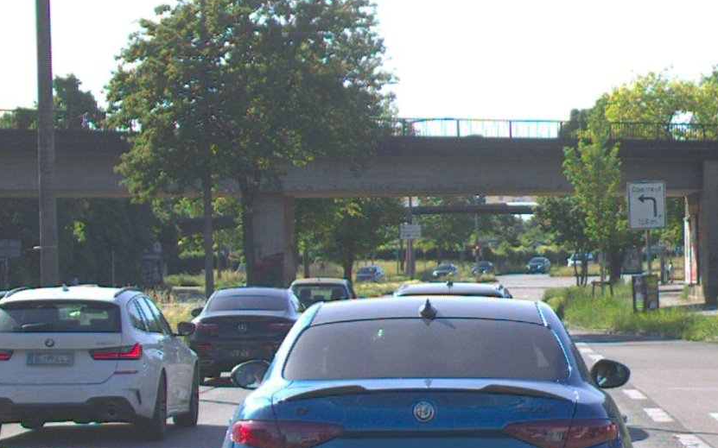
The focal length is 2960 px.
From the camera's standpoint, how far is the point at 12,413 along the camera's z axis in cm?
2648

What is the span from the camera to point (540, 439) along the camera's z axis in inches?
463

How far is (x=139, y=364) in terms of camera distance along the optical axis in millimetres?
26502

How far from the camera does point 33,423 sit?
26.8 meters
